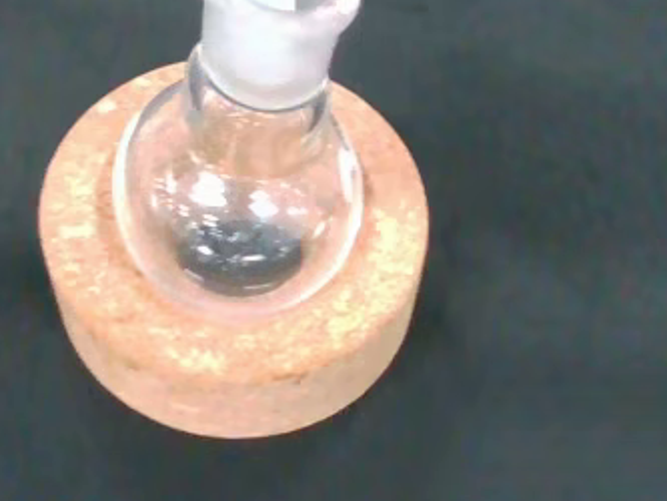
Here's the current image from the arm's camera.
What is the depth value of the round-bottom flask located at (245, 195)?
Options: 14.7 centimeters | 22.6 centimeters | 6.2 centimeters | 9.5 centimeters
22.6 centimeters

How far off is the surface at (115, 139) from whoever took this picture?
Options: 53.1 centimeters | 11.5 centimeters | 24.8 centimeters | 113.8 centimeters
24.8 centimeters

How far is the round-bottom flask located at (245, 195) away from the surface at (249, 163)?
0.7 centimeters

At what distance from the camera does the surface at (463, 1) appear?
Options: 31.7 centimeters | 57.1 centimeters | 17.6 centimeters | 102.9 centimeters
31.7 centimeters

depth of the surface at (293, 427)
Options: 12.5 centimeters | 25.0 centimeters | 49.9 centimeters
25.0 centimeters

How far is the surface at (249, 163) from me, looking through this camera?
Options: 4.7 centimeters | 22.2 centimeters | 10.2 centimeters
22.2 centimeters

